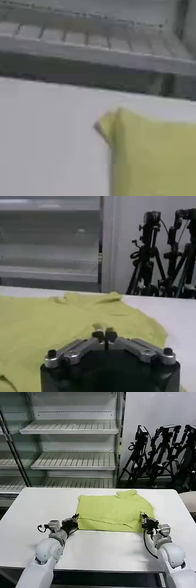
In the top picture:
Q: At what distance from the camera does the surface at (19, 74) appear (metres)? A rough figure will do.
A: Somewhere near 1.30 metres.
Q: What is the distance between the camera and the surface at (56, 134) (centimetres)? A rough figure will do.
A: The surface at (56, 134) sits about 36 centimetres away.
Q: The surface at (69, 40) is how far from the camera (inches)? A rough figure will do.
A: Depth: 39 inches.
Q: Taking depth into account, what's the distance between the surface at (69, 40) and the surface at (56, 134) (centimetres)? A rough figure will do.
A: That's roughly 64 centimetres.
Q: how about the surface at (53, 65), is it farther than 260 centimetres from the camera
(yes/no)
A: no
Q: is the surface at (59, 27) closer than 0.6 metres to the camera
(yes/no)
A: no
